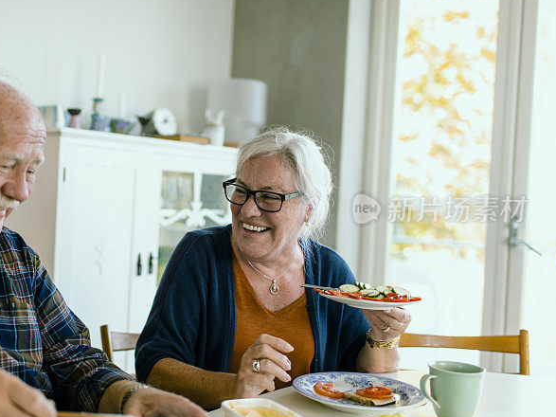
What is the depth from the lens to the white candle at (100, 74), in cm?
316.2
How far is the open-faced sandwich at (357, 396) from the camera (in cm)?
122.6
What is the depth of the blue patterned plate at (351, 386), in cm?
128.4
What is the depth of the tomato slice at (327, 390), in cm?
127.1
